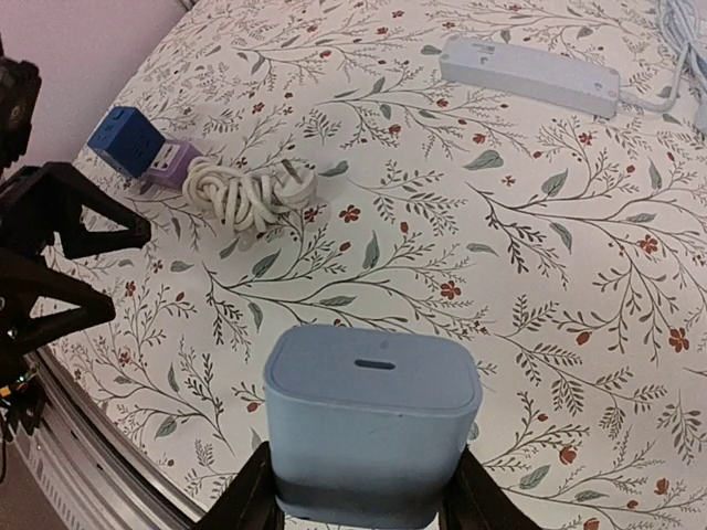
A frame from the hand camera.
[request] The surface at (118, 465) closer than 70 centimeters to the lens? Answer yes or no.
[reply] yes
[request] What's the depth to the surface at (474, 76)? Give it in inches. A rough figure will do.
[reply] ~12 inches
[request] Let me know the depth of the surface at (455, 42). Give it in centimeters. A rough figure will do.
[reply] ~31 centimeters
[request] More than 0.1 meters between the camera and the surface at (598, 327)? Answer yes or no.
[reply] yes
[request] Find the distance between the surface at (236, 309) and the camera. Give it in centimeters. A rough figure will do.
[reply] ~31 centimeters
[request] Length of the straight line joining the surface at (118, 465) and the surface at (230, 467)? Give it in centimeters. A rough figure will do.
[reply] ~15 centimeters
